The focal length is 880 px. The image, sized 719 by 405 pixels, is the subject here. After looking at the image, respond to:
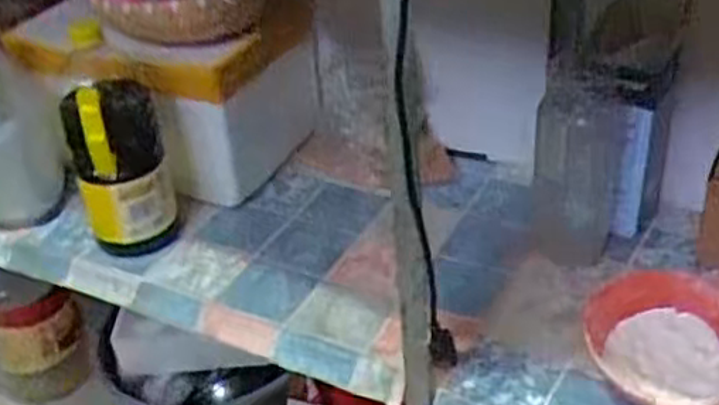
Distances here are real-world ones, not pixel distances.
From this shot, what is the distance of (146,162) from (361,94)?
294mm

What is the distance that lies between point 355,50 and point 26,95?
415 millimetres

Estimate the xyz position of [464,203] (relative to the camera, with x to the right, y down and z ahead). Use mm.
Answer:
(135, 1, 1118)

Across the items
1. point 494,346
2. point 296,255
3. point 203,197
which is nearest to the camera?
point 494,346

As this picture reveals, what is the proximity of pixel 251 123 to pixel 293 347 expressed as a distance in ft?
1.046

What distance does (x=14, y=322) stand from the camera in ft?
4.618

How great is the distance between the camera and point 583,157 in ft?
3.304

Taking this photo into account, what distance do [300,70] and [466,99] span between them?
0.227 meters

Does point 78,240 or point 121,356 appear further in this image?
point 121,356

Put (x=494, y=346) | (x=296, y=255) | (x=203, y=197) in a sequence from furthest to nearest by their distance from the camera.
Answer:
(x=203, y=197)
(x=296, y=255)
(x=494, y=346)

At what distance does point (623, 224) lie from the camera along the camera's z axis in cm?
107.8

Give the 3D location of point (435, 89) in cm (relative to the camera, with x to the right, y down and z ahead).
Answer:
(10.1, -15.0, 116.5)

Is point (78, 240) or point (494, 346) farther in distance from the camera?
point (78, 240)

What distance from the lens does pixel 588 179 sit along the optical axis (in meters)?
1.046

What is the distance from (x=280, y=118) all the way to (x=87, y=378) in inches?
23.90

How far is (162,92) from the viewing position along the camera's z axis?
1.110 meters

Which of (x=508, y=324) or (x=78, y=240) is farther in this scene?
(x=78, y=240)

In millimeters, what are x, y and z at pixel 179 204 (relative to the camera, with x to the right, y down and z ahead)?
(-230, 3, 1136)

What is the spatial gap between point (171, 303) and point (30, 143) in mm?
291

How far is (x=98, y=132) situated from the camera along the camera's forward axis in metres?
0.992

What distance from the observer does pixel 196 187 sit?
1189mm

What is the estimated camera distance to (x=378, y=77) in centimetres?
112.5

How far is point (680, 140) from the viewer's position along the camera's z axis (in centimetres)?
102.8
